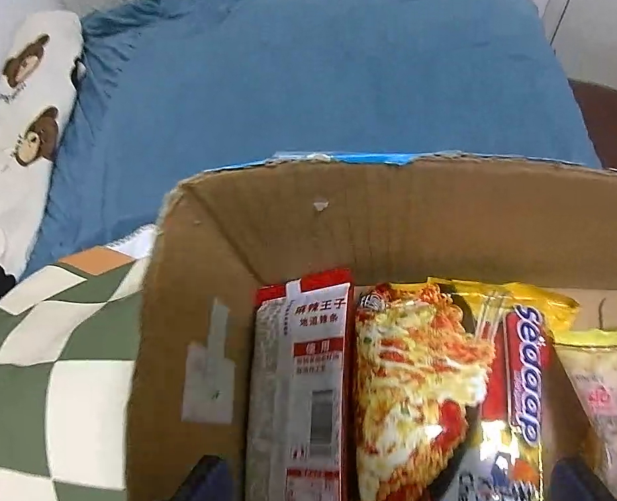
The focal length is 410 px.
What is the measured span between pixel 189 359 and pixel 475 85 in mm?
821

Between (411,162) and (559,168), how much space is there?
5.1 centimetres

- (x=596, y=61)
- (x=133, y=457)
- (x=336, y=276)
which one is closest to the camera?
(x=133, y=457)

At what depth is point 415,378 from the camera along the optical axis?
162mm

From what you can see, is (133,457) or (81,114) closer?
(133,457)

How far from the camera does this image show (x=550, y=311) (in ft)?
0.557

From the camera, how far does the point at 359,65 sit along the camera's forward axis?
82.6cm

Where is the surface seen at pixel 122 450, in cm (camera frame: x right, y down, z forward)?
(-10.9, 10.1, 18.9)

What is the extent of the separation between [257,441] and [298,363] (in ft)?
0.141

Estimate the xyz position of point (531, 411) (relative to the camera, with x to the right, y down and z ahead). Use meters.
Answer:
(0.094, 0.067, 0.144)

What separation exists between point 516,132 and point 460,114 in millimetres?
111

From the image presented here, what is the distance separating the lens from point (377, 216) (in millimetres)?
154

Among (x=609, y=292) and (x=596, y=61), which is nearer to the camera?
(x=609, y=292)

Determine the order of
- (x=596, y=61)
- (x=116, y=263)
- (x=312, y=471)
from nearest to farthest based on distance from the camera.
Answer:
(x=312, y=471) → (x=116, y=263) → (x=596, y=61)

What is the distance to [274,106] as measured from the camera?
0.800 m

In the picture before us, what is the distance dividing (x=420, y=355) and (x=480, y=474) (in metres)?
0.058

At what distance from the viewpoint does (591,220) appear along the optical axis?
135 mm

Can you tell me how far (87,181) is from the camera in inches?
31.61

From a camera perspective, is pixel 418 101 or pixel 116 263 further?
pixel 418 101

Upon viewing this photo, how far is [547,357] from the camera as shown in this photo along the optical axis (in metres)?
0.162

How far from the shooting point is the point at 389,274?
0.199 meters

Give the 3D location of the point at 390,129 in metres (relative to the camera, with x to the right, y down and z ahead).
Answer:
(0.141, -0.229, 0.724)

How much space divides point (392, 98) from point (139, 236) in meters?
0.565
